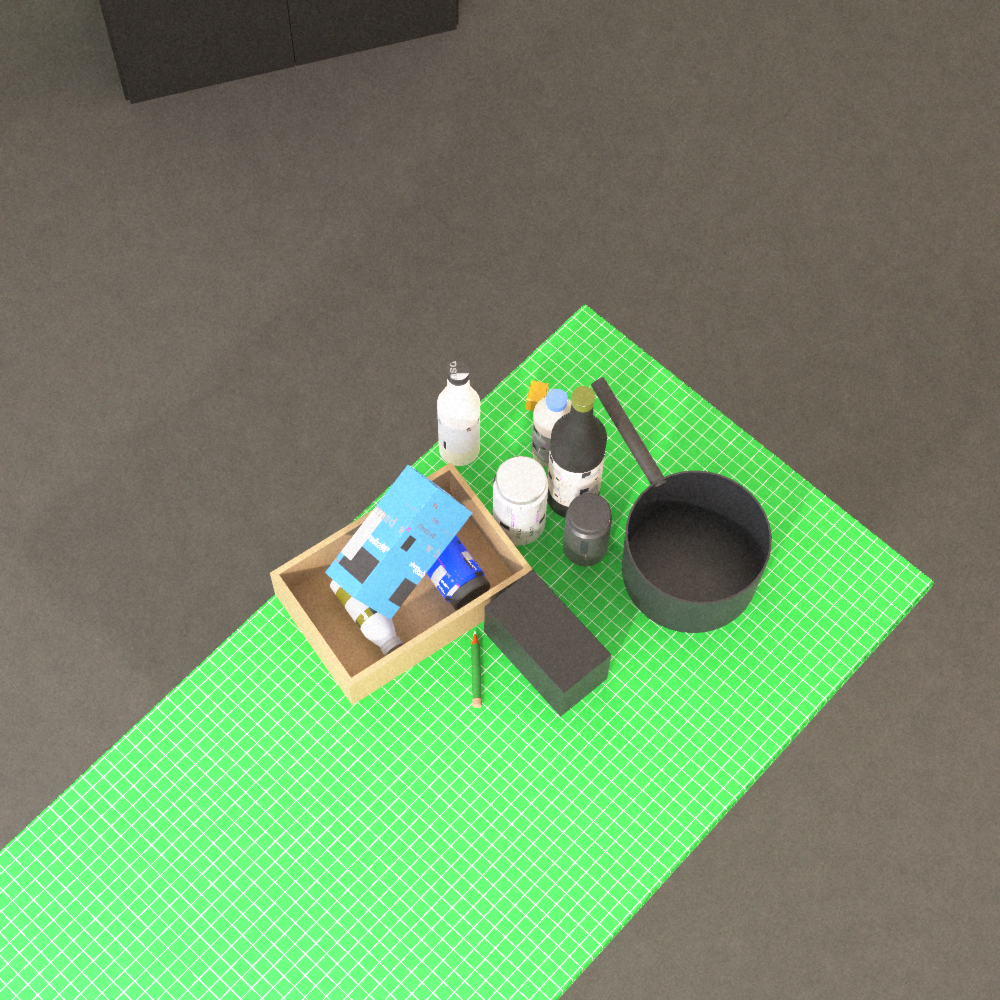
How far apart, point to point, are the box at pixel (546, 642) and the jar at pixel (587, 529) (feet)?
Estimated: 0.5 ft.
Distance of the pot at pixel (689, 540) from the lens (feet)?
Roughly 8.9 ft from the viewpoint.
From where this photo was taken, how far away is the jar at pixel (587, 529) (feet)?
Maybe 8.5 ft.
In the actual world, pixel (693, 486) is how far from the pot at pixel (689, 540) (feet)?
They're about 0.3 ft apart.
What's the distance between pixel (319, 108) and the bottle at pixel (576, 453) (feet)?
About 6.1 ft.
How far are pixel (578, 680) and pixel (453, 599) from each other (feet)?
Roughly 0.7 ft.
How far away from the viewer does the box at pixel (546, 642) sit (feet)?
8.4 ft or so.
